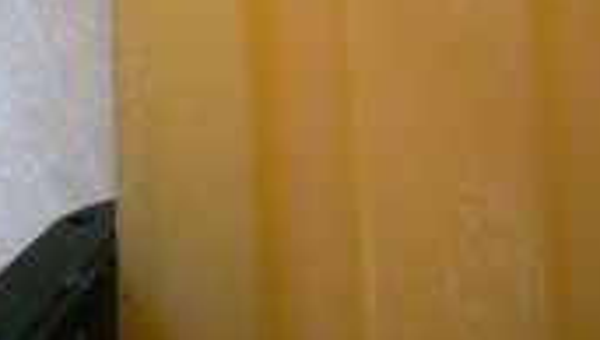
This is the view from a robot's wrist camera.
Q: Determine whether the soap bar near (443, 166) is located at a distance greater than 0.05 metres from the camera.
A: yep
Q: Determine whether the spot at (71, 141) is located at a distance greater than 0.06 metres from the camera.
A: yep
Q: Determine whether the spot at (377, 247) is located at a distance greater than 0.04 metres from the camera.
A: yep
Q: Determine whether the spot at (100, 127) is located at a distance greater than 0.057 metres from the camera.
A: yep
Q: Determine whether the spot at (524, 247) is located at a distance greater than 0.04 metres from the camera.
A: yep
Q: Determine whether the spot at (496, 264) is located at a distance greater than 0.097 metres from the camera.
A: nope
